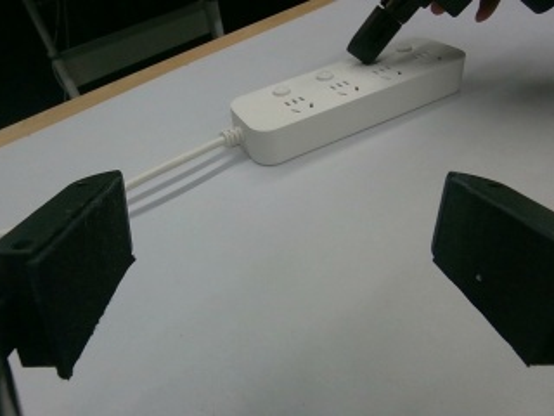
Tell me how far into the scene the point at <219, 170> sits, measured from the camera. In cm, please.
30.0 centimetres.
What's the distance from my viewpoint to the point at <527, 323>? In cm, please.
7.6 centimetres.
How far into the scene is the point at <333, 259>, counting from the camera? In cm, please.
22.2 centimetres.
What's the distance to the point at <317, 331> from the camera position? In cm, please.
19.0 centimetres.
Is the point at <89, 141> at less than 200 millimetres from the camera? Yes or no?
No.
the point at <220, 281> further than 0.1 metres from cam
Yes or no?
Yes.
